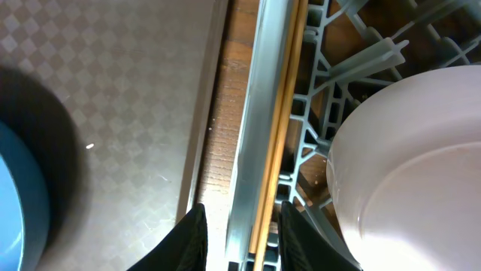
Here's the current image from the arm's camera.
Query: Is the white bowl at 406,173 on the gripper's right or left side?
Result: Right.
